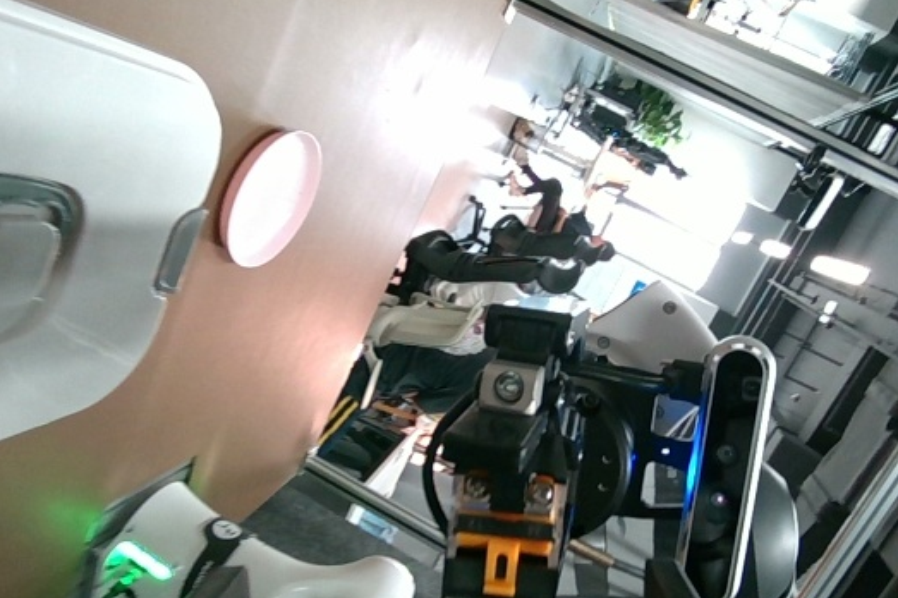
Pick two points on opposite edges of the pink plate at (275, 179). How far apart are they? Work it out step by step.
Physical span ≈ 18.6 cm
Edges: (236, 261), (302, 130)
Span in the image = √((302 − 236)² + (261 − 130)²) = 147 px
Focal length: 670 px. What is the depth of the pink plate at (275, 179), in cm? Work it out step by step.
Distance = focal length × physical span ÷ span in the image = 670 × 18.6 ÷ 147 = 84.8 cm
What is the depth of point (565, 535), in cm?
31.7
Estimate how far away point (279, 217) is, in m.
0.90
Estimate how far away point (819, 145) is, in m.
1.33
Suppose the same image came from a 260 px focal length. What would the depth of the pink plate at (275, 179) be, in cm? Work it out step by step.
Distance = focal length × physical span ÷ span in the image = 260 × 18.6 ÷ 147 = 32.9 cm
